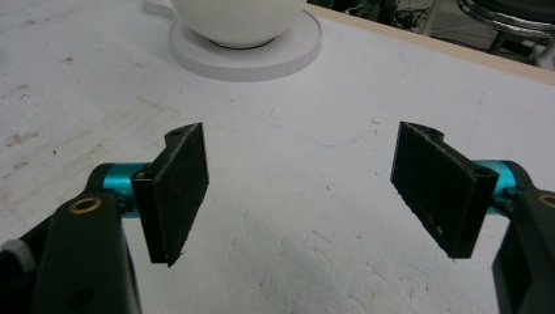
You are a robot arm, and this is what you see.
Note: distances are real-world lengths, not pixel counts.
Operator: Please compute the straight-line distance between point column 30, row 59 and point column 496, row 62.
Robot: ~19.2 in
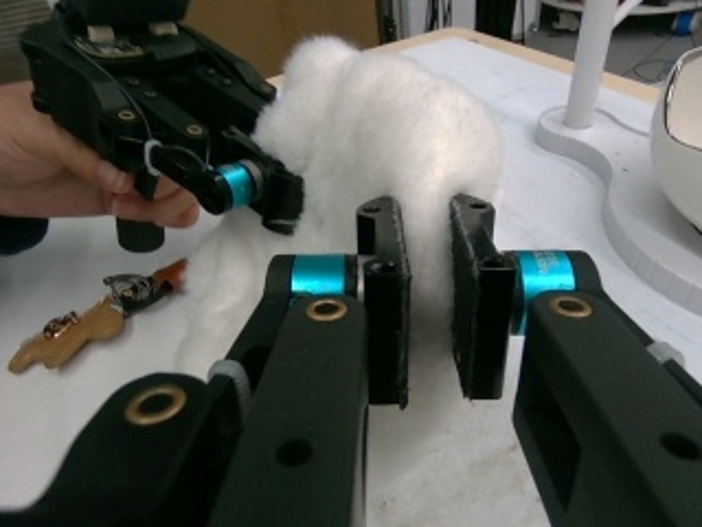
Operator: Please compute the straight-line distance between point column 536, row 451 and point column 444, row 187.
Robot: ~2.4 in
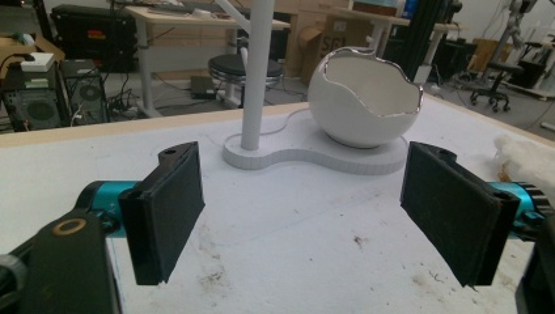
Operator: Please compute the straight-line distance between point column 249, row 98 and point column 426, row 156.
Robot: ~8.7 in
